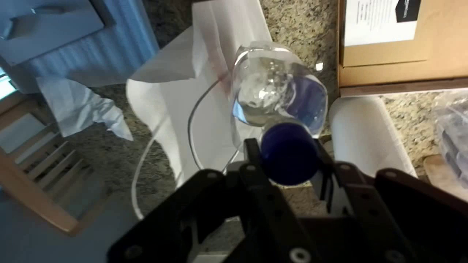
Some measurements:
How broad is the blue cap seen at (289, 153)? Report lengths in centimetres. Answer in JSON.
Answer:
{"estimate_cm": 2.9}
